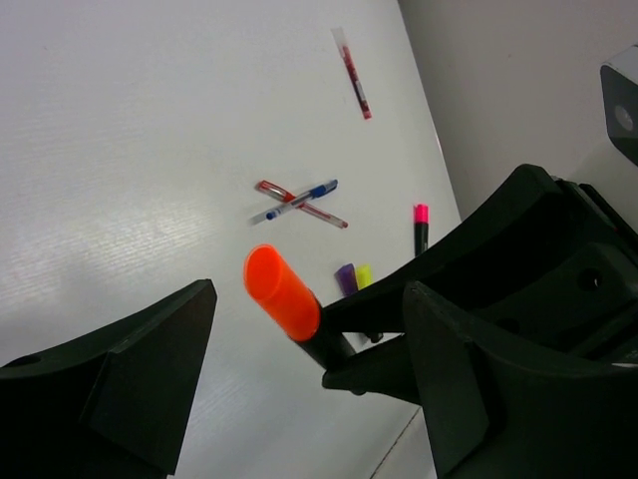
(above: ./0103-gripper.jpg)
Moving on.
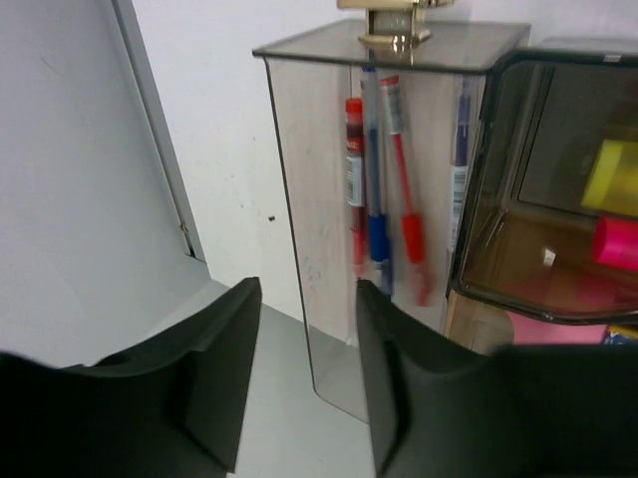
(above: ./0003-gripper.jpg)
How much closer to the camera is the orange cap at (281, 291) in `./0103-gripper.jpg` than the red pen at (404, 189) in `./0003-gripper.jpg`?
76 millimeters.

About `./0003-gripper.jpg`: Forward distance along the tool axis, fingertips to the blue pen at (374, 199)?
Roughly 73 millimeters.

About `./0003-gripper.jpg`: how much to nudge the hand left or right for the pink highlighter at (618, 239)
Right: 109 millimeters.

